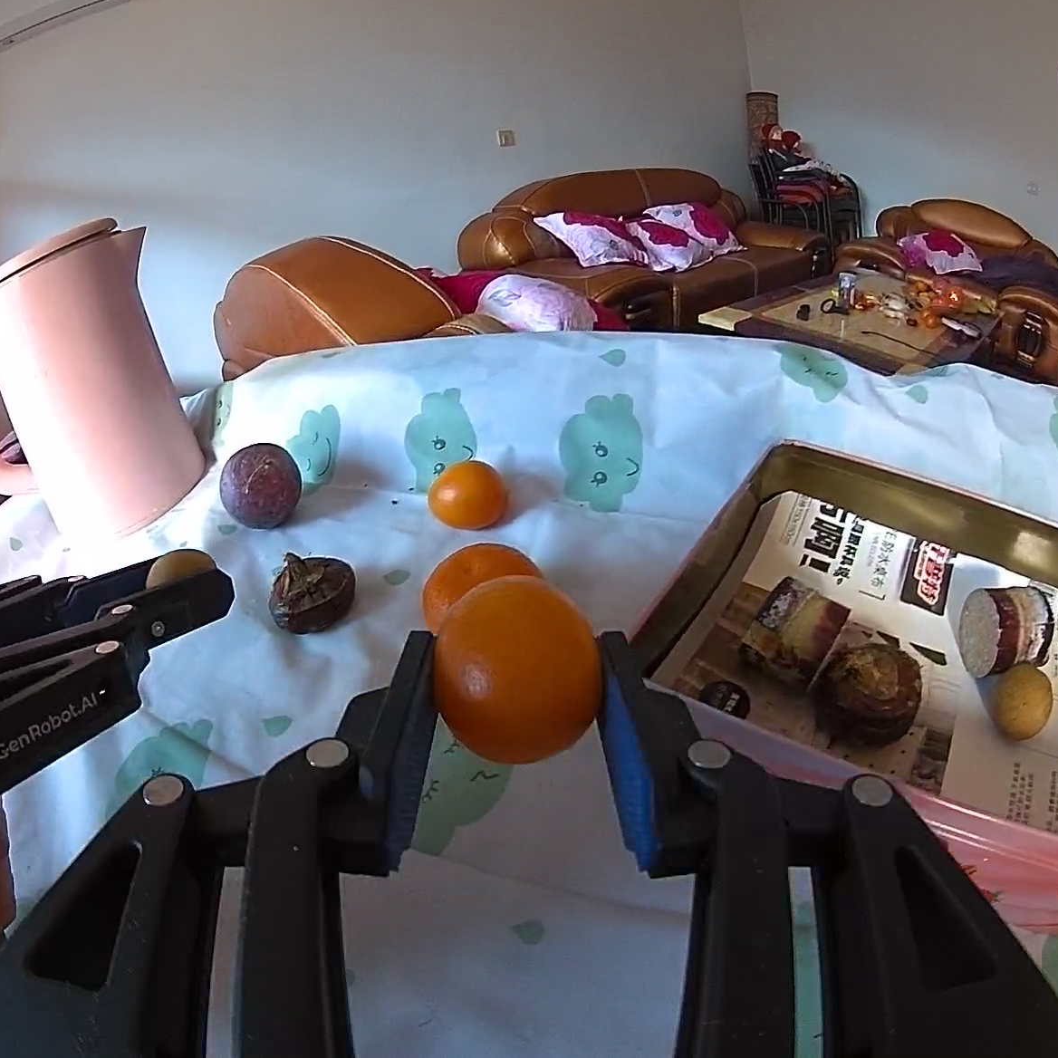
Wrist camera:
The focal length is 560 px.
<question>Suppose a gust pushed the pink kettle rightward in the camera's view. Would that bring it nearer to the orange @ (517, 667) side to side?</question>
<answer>yes</answer>
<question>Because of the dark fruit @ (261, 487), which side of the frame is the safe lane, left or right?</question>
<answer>right</answer>
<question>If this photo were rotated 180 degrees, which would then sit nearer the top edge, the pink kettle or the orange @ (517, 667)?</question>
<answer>the orange</answer>
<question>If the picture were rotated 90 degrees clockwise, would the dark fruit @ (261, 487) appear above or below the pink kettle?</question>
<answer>below</answer>
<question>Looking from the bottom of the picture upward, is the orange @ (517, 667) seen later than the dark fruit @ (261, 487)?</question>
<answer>no</answer>
